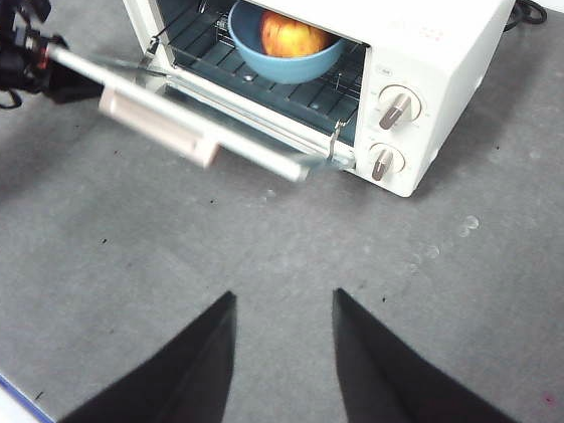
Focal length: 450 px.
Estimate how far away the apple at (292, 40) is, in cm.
43.6
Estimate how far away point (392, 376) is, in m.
0.079
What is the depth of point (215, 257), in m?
0.477
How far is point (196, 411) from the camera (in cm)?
8.6
